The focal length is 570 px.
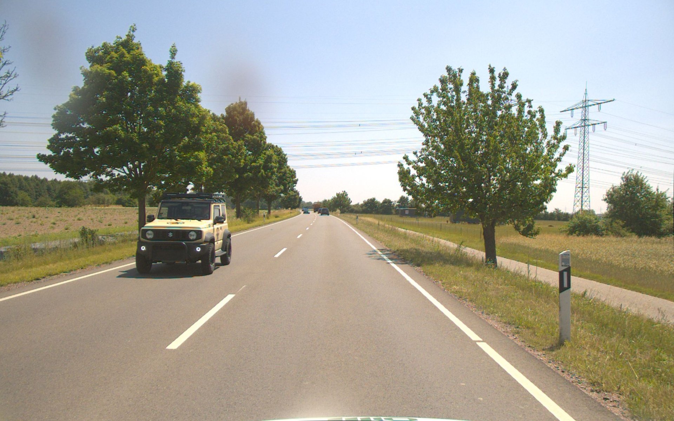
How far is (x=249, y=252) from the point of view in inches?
764

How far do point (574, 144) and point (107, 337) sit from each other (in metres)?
16.5

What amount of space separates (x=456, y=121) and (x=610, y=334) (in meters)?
11.2

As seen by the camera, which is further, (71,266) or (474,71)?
(474,71)

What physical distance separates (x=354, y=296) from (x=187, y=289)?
315 centimetres

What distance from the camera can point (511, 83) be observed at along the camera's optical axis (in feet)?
65.7

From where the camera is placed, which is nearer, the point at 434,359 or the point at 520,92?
the point at 434,359

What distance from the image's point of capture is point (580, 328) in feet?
24.1

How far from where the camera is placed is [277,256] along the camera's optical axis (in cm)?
1802

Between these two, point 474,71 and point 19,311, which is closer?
point 19,311

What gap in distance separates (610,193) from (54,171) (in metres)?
43.2

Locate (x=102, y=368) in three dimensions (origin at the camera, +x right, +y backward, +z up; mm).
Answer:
(-2278, -5372, -1463)

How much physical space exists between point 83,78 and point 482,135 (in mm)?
18842

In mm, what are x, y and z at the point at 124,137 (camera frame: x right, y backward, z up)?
(-9727, -25324, 2958)

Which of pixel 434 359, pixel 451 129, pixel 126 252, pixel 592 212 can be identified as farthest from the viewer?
pixel 592 212

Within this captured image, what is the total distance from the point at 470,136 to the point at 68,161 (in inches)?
732

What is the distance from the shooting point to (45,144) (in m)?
26.1

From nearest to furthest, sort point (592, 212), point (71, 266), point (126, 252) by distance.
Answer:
1. point (71, 266)
2. point (126, 252)
3. point (592, 212)

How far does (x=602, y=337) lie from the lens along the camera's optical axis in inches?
281

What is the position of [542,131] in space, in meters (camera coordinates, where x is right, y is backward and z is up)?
(6.43, -18.24, 2.33)

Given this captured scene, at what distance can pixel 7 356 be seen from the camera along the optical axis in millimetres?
5836

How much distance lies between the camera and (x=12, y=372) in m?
5.19

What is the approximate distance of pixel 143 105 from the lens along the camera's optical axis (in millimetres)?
26477
